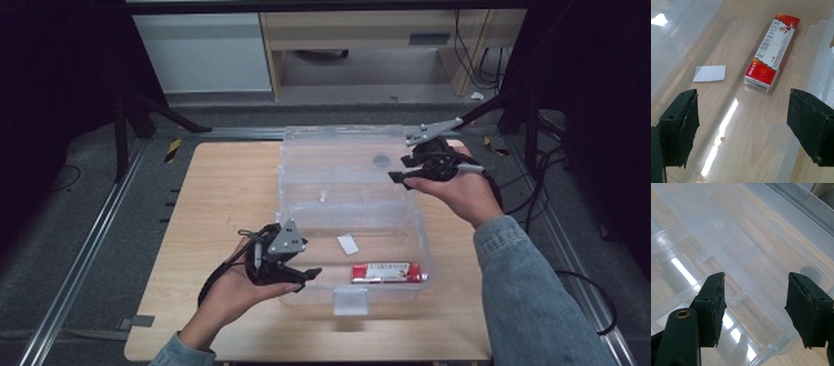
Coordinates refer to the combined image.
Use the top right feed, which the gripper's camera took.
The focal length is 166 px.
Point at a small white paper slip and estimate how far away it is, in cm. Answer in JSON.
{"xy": [709, 73], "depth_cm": 27.5}
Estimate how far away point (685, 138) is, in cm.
7.7
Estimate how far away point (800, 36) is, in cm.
29.1
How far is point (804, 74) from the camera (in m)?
0.255
